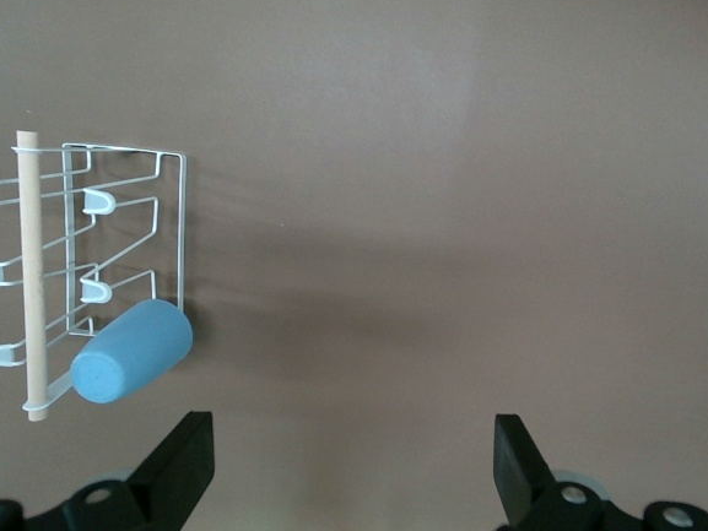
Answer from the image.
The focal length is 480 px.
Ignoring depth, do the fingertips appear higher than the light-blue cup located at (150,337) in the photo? No.
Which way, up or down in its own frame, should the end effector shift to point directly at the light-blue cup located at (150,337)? In the end effector's frame, pointing straight at the light-blue cup located at (150,337) requires the gripper to move down.
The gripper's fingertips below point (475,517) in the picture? No.
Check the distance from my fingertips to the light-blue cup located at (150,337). Around 0.390 m to the light-blue cup located at (150,337).
